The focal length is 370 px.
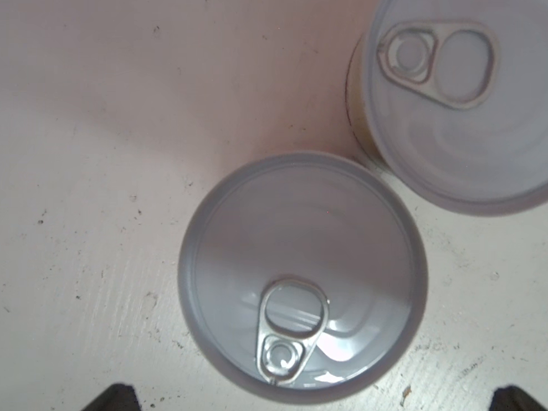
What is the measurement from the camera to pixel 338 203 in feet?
0.353

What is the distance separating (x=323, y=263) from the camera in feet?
0.368

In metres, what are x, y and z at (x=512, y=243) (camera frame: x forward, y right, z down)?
(0.162, 0.111, 0.017)

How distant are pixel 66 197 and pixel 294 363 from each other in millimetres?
129

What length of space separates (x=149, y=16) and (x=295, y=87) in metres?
0.068

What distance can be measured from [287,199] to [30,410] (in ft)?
0.608

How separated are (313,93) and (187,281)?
91 millimetres

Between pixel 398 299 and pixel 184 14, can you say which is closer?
pixel 398 299

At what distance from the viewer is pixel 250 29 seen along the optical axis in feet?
0.521

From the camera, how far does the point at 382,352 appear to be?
115mm

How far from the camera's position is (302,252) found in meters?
0.112

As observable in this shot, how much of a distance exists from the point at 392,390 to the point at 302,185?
0.128 meters

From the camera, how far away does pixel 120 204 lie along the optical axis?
0.588ft

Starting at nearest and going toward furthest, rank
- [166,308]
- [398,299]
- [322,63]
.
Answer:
[398,299]
[322,63]
[166,308]

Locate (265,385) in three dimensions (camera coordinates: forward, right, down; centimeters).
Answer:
(12.1, -0.2, 5.4)

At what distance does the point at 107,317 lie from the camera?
19.0 cm

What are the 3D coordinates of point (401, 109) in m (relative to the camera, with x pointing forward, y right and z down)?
(0.101, 0.036, -0.025)

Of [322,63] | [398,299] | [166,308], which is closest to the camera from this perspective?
[398,299]

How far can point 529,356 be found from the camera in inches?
6.70

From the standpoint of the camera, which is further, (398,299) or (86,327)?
(86,327)

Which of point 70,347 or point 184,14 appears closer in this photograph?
point 184,14

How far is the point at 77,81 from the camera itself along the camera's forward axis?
171 mm

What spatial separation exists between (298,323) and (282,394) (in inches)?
0.90
